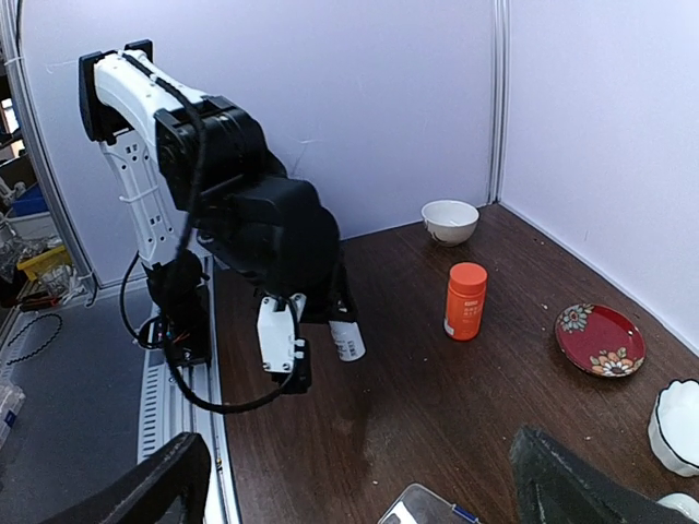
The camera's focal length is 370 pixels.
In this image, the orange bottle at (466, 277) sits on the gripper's right.
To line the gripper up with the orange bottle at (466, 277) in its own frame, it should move 147 millimeters to the right and 128 millimeters down.
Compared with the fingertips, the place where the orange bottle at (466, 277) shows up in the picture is higher.
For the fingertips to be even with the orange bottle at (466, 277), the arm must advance 368 millimeters.
